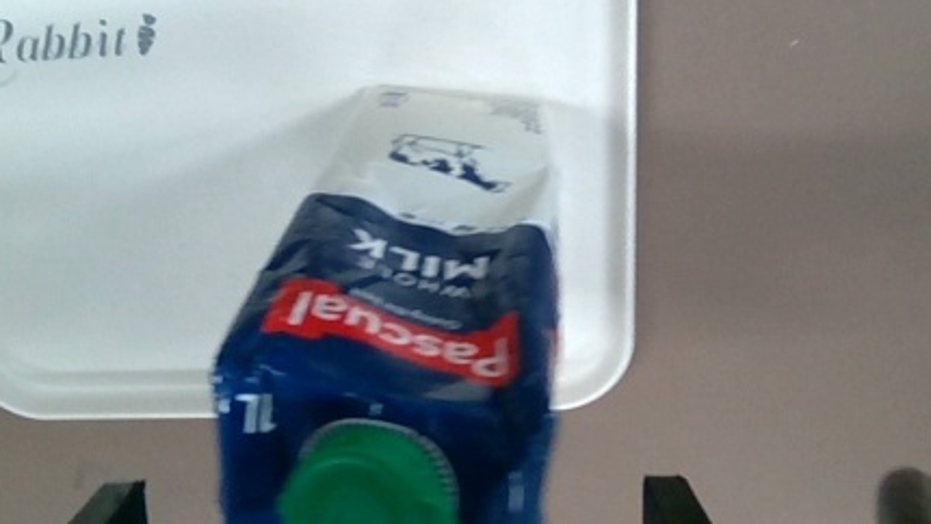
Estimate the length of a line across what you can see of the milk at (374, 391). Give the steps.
Actual size ~ 7.0 cm
Edge pixels: (213, 378), (552, 407)
Size in pixels = sqrt((552 - 213)**2 + (407 - 378)**2) = 340 px
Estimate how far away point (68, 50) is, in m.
0.333
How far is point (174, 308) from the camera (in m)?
0.372
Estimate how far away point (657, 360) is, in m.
0.376
